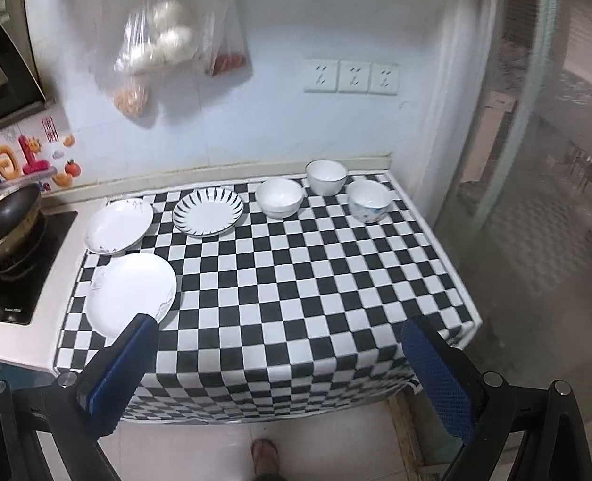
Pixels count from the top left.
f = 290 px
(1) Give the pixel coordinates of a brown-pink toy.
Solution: I can't see the brown-pink toy here.
(2) Locate the striped plate and estimate the distance from the camera (centimeters).
Solution: (209, 212), 76.5 cm
(3) Locate a large white plate with one point.
Solution: (131, 293)
